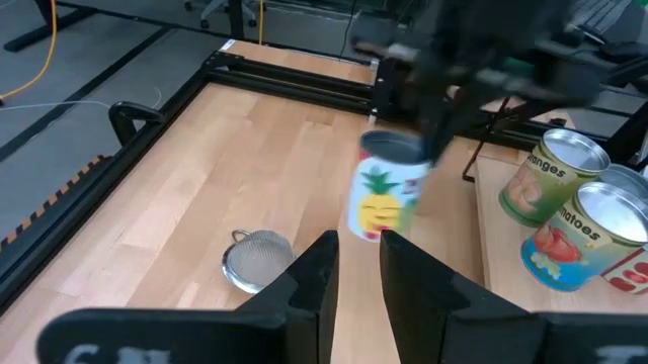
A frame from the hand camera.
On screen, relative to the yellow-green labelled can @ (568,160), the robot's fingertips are lower.
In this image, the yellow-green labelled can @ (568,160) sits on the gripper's right.
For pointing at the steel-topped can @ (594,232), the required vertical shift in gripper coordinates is down.
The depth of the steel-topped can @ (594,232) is 28.3 cm.
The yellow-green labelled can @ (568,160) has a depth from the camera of 33.6 cm.
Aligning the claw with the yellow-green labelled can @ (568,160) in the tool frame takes 23.9 cm to the right and 3.5 cm down.
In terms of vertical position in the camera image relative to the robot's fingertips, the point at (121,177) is further up.
